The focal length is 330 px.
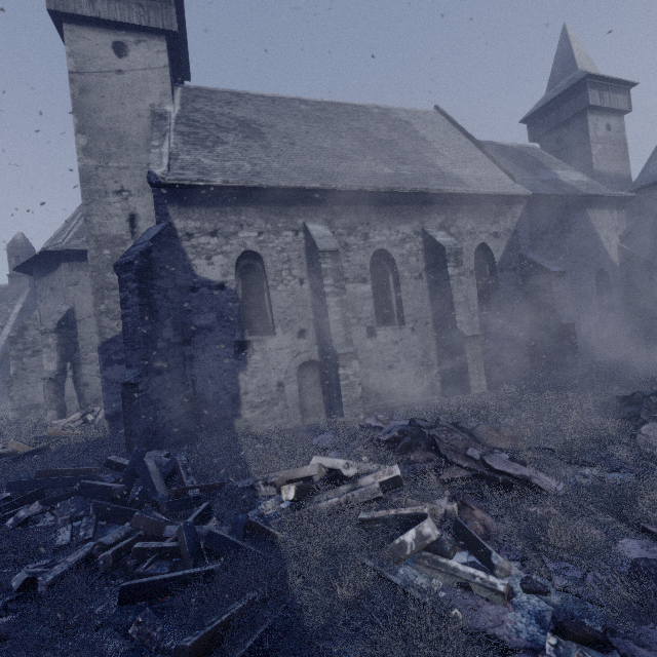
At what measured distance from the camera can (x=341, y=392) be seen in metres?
8.85

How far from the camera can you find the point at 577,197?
47.8 ft

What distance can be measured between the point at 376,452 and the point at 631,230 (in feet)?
57.3

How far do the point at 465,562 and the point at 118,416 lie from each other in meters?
10.7

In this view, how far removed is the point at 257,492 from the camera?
5.24 m

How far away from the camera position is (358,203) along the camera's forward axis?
1088 centimetres

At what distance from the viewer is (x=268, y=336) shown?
1012 cm

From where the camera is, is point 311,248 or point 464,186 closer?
point 311,248

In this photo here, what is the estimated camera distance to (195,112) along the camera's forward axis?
1195 cm

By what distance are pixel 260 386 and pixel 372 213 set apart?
6.71 metres

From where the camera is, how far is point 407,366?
36.7 feet

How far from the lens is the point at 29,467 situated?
770 cm

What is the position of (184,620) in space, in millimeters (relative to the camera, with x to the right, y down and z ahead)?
(-1325, 2683, 3018)

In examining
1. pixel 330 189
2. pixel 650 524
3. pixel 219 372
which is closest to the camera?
pixel 650 524

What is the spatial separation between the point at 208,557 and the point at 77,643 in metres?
1.24

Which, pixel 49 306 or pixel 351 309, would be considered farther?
pixel 49 306

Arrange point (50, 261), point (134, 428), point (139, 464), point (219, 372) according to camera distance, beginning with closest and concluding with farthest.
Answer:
point (139, 464) < point (134, 428) < point (219, 372) < point (50, 261)

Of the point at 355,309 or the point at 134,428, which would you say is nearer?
the point at 134,428

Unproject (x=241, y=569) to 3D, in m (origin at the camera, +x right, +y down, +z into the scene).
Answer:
(-0.94, 2.61, 3.56)

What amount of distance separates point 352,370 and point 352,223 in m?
4.93

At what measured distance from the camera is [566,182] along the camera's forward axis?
49.8 feet

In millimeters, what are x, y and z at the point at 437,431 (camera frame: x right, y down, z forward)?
(1957, 1846, 5879)

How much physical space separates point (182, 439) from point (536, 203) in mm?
15846
